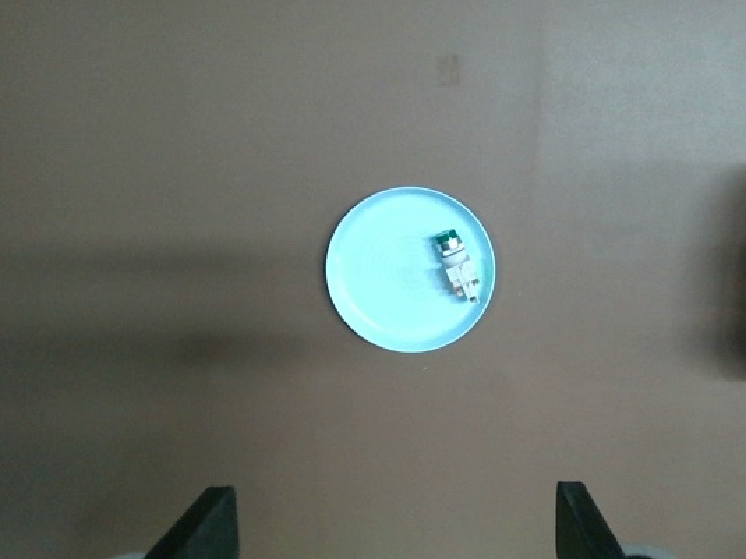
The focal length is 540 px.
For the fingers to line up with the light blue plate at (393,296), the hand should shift 1.4 in left.
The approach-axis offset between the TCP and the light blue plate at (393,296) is 17.6 in.
